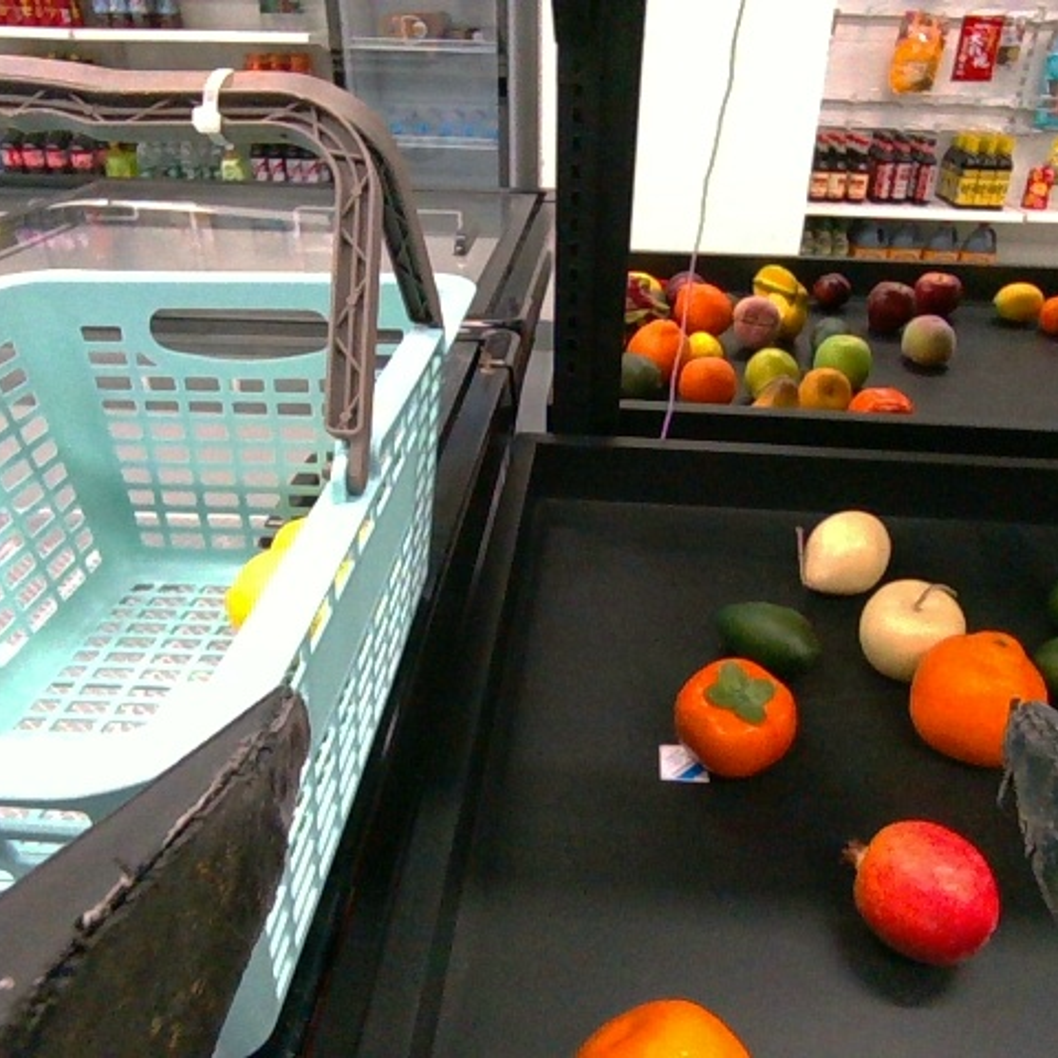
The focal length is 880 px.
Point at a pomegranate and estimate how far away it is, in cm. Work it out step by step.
Pixel: (926, 891)
Edges: (867, 921), (987, 864)
Size in pixels = sqrt((987 - 867)^2 + (921 - 864)^2) = 133 px
Actual size: about 7.5 cm
Depth = focal length * actual size / size in pixels = 880 * 7.5 / 133 = 49.6 cm
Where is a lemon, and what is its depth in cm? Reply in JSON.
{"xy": [1021, 298], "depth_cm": 158.1}
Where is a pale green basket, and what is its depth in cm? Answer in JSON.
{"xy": [80, 479], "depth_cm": 52.5}
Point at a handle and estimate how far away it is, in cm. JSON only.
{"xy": [31, 93], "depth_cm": 28.0}
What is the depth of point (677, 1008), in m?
0.416
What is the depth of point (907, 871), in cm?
49.7
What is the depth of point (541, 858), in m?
0.578
